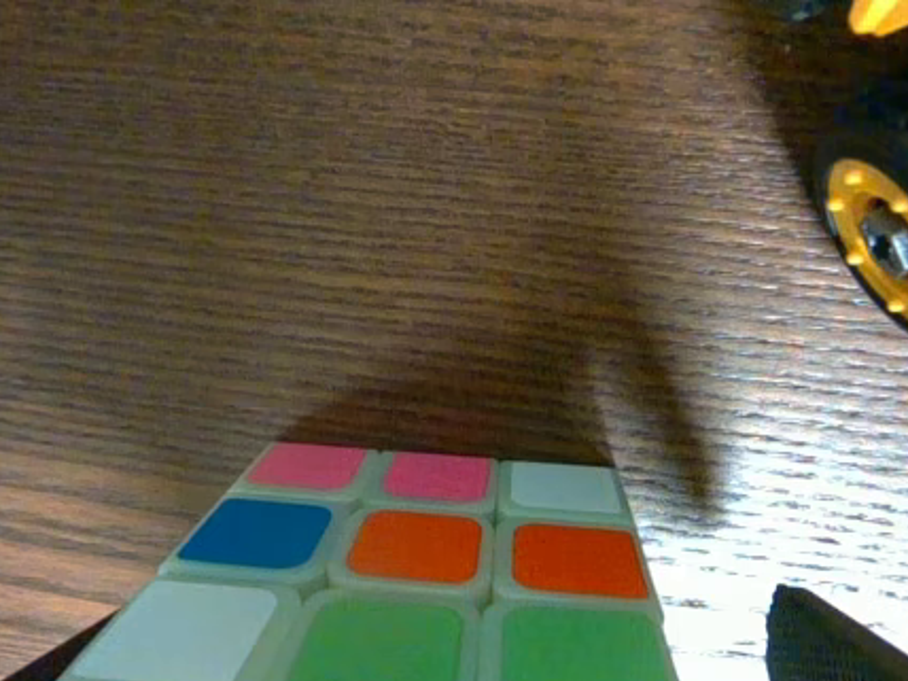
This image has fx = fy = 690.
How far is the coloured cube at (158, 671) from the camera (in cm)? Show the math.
True span ≈ 1.8 cm
Opposite edges: (66, 671), (268, 671)
Span in pixels = 268 − 66 = 202 px
Depth = focal length × true span / span in pixels = 690 × 1.8 / 202 = 6.1 cm
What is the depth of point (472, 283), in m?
0.103
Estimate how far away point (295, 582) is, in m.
0.075
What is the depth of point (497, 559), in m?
0.081
